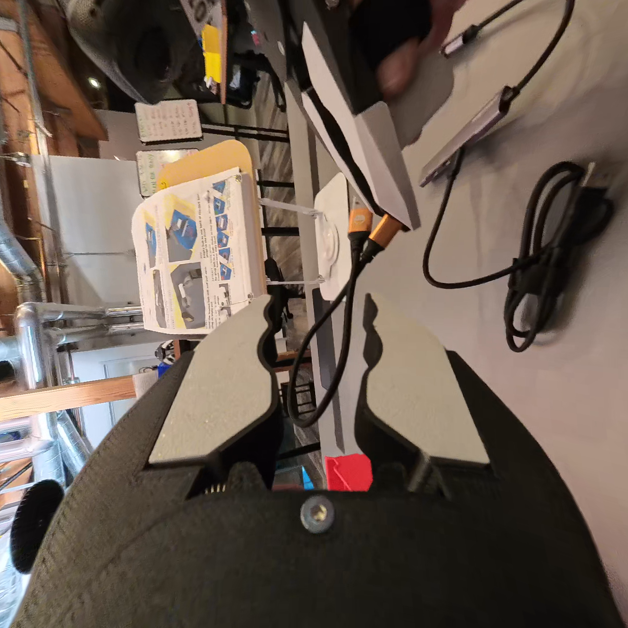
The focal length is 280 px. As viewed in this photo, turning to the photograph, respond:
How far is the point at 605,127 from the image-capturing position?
0.16 meters

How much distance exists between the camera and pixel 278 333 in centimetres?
438.5

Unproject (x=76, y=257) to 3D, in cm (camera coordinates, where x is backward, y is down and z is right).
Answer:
(-403.4, -78.2, -333.1)

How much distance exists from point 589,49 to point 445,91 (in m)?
0.12

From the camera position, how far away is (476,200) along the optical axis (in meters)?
0.25

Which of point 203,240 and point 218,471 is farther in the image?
point 203,240

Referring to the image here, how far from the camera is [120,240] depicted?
13.784 ft

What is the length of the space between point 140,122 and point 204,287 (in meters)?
1.58

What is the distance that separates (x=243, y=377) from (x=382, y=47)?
142mm

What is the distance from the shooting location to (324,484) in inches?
124.68

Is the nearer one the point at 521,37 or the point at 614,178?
the point at 614,178

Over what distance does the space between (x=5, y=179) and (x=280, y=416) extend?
15.623 feet

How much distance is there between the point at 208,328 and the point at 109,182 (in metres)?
4.95

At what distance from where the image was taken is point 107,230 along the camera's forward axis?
4.15 m

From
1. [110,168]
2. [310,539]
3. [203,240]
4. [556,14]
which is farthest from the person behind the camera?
[110,168]

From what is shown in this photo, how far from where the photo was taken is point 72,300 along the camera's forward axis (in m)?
4.00

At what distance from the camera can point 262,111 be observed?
4311 mm

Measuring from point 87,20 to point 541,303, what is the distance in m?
0.28

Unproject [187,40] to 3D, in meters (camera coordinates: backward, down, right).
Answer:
(-0.153, -0.144, -0.066)

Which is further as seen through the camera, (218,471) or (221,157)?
(221,157)

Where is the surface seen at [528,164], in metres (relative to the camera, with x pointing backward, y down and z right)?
(-0.207, -0.110, 0.159)

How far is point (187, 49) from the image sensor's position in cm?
15.5

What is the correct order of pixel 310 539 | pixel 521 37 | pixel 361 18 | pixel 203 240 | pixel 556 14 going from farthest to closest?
pixel 203 240 → pixel 521 37 → pixel 556 14 → pixel 361 18 → pixel 310 539
